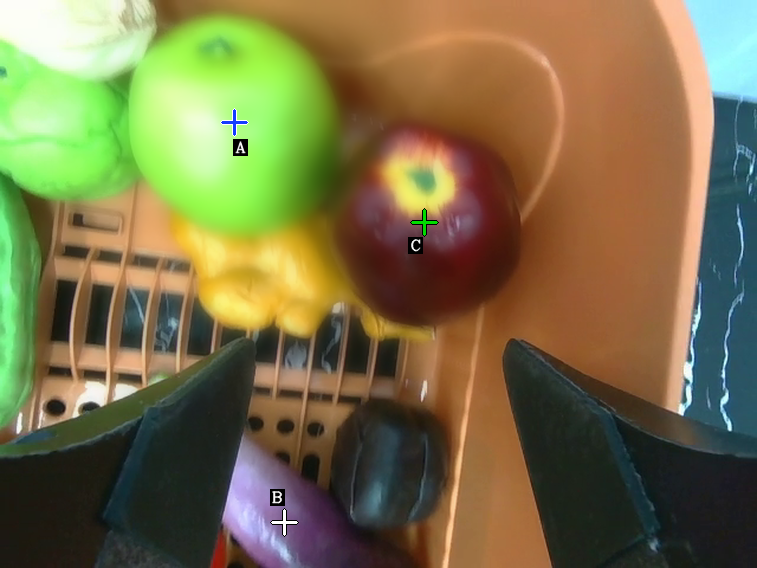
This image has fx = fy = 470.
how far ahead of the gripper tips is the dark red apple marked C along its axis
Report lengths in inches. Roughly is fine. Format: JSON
{"value_in": 1}
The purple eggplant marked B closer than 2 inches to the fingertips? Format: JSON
{"value": false}
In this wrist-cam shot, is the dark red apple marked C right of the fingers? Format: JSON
{"value": true}
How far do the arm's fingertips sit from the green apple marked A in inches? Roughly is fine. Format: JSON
{"value_in": 4}
